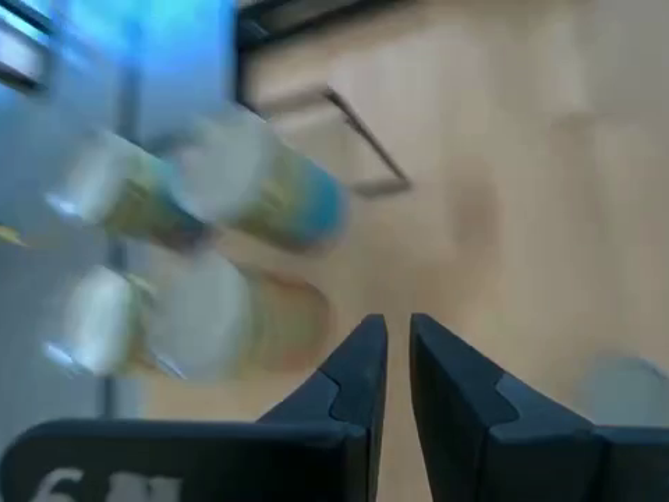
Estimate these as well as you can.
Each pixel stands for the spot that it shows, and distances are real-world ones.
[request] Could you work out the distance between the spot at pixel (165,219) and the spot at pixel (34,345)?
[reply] I get 84.9 in.
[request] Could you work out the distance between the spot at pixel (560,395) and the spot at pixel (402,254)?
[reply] I get 7.6 in.
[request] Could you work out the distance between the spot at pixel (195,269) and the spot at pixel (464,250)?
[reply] I get 10.8 in.
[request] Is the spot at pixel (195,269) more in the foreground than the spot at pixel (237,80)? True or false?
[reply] true
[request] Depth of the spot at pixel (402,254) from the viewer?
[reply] Close to 18.2 in.
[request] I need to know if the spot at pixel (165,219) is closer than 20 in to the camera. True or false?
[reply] true
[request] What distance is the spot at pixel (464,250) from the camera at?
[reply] Depth: 17.1 in.
